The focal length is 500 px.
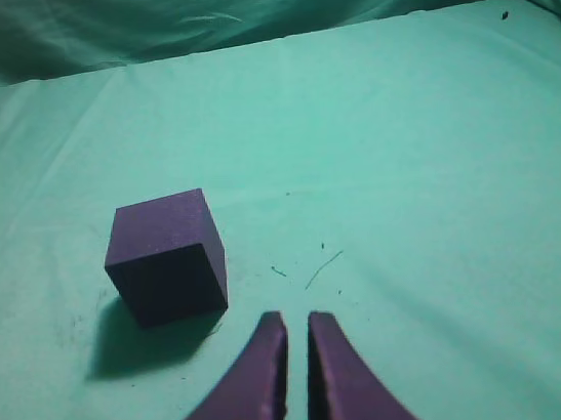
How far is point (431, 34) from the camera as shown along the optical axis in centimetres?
57.9

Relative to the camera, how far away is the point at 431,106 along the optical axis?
1.485 ft

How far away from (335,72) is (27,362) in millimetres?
405

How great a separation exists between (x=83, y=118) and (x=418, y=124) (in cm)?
38.8

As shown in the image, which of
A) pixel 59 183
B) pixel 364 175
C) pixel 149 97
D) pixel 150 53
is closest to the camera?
pixel 364 175

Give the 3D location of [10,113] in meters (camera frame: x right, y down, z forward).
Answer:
(-0.345, -0.124, 0.660)

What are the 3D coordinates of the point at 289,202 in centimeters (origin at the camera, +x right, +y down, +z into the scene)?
(0.7, -0.6, 38.5)

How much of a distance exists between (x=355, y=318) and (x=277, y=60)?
409 mm

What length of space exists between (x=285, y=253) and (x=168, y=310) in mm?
84

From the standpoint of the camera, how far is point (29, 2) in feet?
2.28

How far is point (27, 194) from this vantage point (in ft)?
1.58

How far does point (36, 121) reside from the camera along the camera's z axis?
61.9 centimetres

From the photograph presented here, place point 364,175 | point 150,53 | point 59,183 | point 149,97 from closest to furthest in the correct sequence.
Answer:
point 364,175
point 59,183
point 149,97
point 150,53

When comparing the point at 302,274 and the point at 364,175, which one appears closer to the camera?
the point at 302,274

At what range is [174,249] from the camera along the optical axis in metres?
0.28

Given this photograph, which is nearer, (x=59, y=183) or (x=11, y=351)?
(x=11, y=351)

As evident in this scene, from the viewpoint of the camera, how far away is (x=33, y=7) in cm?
70.0

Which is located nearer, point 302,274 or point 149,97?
point 302,274

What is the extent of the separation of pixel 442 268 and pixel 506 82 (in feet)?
0.80

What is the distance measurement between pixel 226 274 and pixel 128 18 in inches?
20.29

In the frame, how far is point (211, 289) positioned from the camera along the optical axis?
0.993 ft

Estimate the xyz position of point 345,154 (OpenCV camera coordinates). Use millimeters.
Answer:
(54, -47, 421)

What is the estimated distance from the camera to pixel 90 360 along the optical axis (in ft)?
1.00
